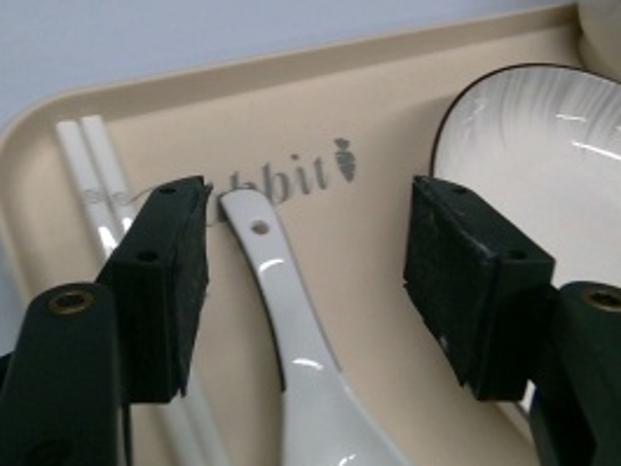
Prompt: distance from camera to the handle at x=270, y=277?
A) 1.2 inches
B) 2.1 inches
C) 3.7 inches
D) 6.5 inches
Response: D)

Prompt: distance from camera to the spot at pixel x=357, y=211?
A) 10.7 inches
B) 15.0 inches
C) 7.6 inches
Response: C)

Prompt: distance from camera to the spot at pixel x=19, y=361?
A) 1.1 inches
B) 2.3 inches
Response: B)

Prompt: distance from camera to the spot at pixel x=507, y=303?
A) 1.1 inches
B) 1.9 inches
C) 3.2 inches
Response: C)

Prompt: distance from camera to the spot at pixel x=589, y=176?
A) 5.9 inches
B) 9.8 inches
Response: B)

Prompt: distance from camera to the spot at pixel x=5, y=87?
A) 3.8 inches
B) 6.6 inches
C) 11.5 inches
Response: B)

